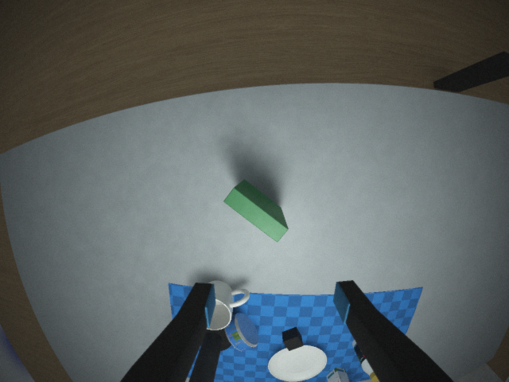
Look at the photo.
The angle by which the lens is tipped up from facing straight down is 7 deg.
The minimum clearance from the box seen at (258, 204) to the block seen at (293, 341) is 27.5 cm.
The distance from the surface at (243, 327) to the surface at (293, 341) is 12.4 cm.
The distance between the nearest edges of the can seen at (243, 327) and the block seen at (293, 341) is 5.5 cm.
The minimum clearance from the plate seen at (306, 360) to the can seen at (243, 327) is 8.1 cm.
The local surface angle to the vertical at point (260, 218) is 90 deg.
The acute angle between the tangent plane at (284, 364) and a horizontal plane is 0 deg.
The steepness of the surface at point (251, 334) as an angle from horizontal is 90 deg.
